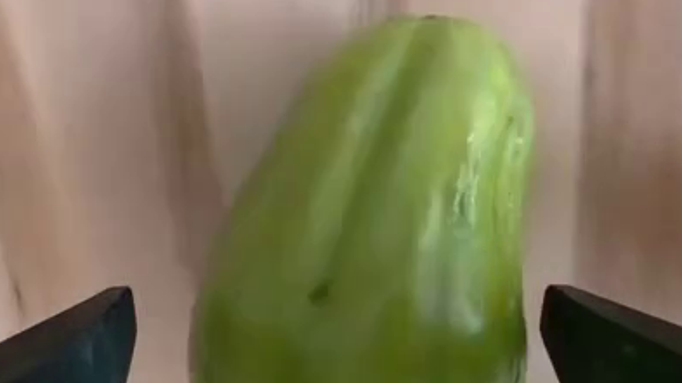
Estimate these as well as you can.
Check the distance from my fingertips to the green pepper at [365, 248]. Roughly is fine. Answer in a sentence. The gap between the jaw tips and the green pepper at [365, 248] is about 0.02 metres.
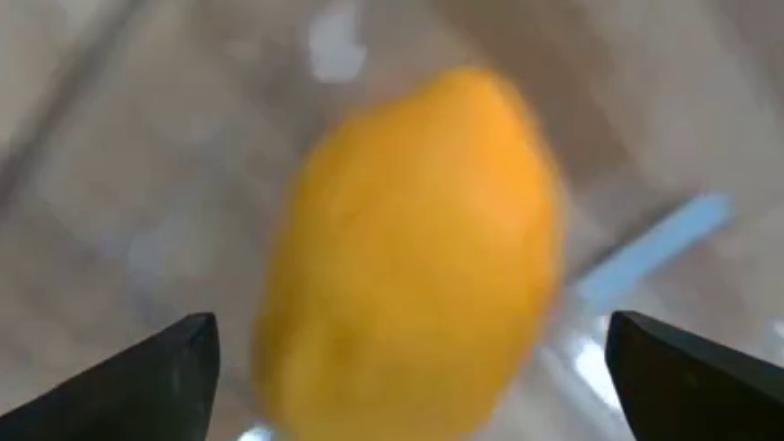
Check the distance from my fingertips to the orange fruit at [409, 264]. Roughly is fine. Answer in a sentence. The gap between the jaw tips and the orange fruit at [409, 264] is about 0.02 metres.
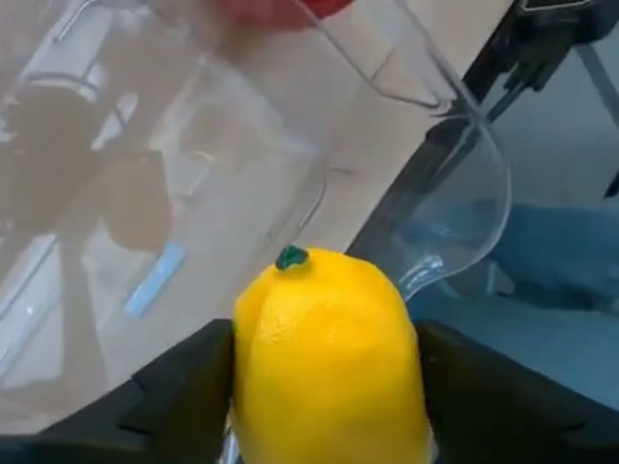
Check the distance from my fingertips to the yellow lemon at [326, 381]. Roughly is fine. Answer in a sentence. The gap between the jaw tips and the yellow lemon at [326, 381] is about 0.02 metres.
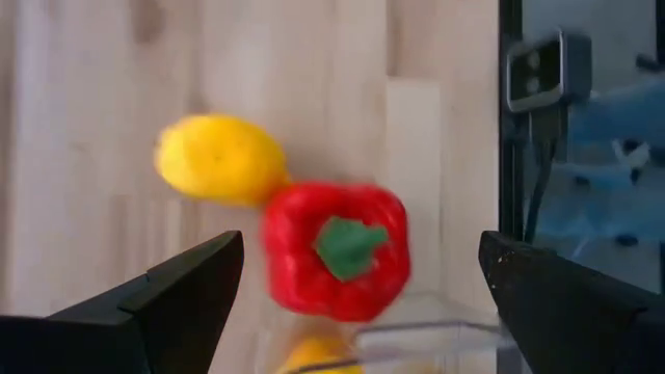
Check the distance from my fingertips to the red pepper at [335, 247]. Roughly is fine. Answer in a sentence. The gap between the jaw tips and the red pepper at [335, 247] is about 0.04 metres.
